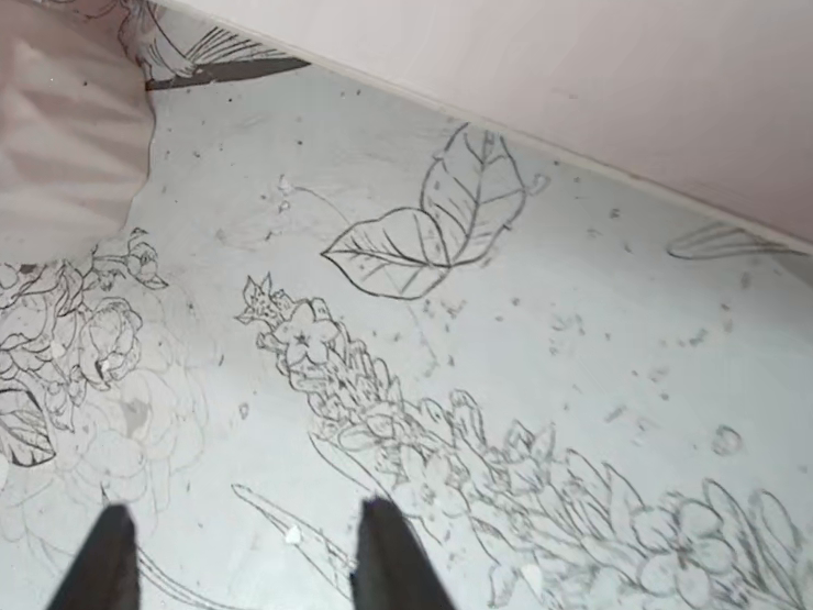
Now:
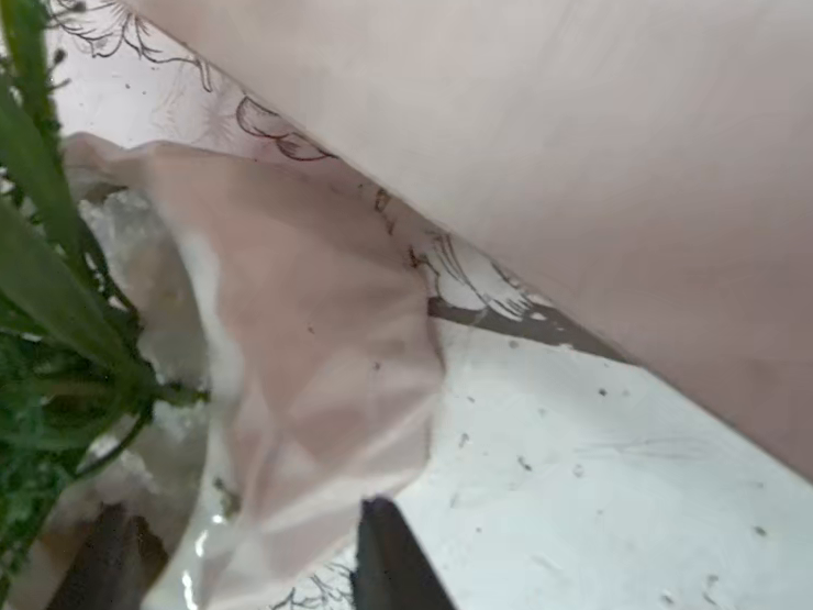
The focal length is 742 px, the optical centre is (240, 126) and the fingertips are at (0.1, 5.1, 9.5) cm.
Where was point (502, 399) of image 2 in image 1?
[184, 124]
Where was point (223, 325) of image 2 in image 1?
out of view
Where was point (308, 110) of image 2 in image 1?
out of view
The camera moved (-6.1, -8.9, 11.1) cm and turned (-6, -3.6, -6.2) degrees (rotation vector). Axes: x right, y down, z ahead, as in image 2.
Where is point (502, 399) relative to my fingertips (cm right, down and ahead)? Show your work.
Same point in image 1: (184, 124)
Lens distortion: small
Corrected for the turn = (184, 124) rotated by (6, 3.6, 6.2) degrees = (235, 43)
Parallax in y = 43 - 399 = -356 px
Pixels from centre = 43 - 126 = -83 px
Depth = (focal length * move down - pixels from centre * move ahead) / parallax = (742 * (-8.9) - (-83) * 11.1) / (-356) = (-6603.8 - (-921.3)) / (-356) = -5682.5 / (-356) = 16.0 cm
Right of the camera ≈ 5.7 cm
Down from the camera ≈ 5.5 cm
From the fingertips = (right, down, depth) - fingertips = (5.7, 5.5, 16.0) - (0.1, 5.1, 9.5) = (5.6, 0.4, 6.5) cm
Between the fingers? no
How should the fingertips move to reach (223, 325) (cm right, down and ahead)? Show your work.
Same point in image 1: out of view, so can't triangulate
Estimated depth ≈ 11.7 cm
Right of the camera ≈ -0.3 cm
Down from the camera ≈ 2.9 cm
From the fingertips = (right, down, depth) - fingertips = (-0.3, 2.9, 11.7) - (0.1, 5.1, 9.5) = (-0.4, -2.2, 2.2) cm
Between the fingers? no
